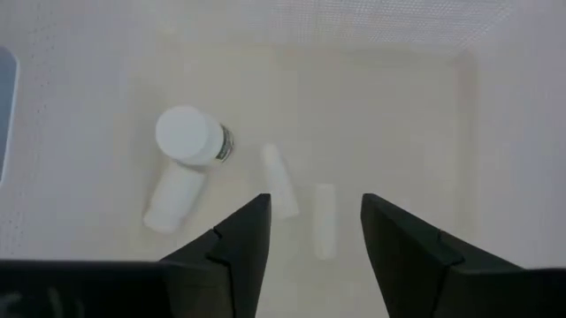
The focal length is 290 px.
[INFO] the surface at column 189, row 199 depth value: 12 inches.
[INFO] the surface at column 186, row 182 camera distance: 12 inches.
[INFO] nearer to lens (the surface at column 386, row 244 / the surface at column 378, row 64): The surface at column 386, row 244.
[INFO] d(the surface at column 378, row 64, the surface at column 455, row 77): 3 inches.
[INFO] nearest to cam (the surface at column 455, row 77|the surface at column 252, row 232): The surface at column 252, row 232.
[INFO] the surface at column 308, row 67 depth (from camera): 13 inches.
